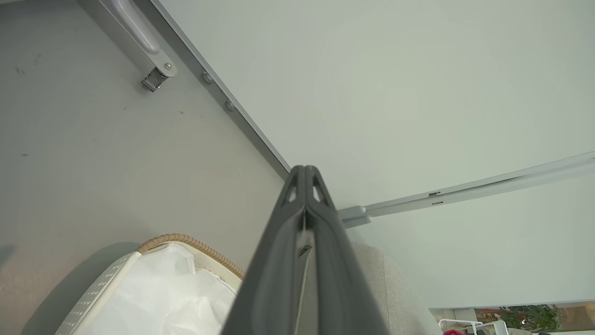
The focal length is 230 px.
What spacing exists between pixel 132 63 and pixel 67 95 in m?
0.196

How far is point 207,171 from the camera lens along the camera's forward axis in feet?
2.186

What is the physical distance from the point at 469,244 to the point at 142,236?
3.840 feet

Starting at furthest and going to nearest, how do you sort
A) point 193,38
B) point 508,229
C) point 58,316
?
point 508,229
point 193,38
point 58,316

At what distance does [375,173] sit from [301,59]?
0.450 meters

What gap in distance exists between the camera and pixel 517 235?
33.45 inches

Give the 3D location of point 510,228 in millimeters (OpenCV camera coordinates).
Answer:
(816, 193, 835)

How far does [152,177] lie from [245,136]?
39.9cm

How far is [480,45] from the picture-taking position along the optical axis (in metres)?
0.495

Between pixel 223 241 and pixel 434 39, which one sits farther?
pixel 223 241

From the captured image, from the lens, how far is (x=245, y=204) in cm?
75.4

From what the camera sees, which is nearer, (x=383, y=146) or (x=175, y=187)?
(x=175, y=187)

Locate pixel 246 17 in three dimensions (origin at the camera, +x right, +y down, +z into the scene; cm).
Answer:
(-13.1, -41.0, 57.0)

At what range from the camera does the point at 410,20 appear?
498 mm

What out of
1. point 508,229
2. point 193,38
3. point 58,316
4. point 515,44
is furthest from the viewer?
point 508,229

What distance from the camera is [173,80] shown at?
26.16 inches

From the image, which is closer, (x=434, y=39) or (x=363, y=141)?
(x=434, y=39)

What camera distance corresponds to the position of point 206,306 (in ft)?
1.556

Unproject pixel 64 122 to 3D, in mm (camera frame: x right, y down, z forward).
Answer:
(-450, -108, 416)

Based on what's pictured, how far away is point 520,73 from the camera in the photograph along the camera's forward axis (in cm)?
50.9

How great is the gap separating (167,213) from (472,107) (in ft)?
2.698

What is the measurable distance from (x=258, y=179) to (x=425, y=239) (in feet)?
2.507

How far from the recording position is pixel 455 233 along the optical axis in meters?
0.922
